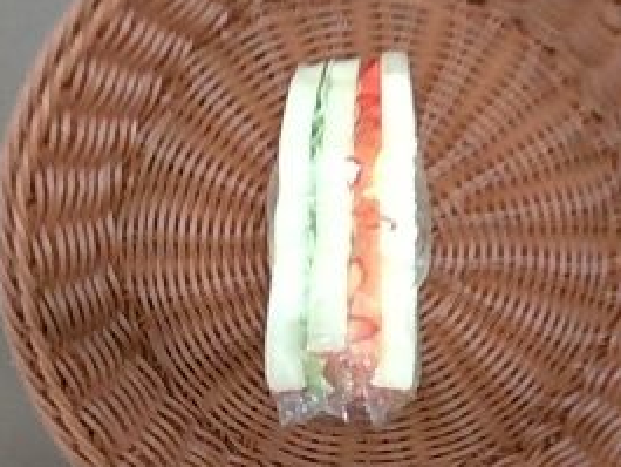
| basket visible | yes |
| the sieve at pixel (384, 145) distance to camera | not found |
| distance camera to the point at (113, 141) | 38.6 cm |
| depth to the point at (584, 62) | 37.3 cm |
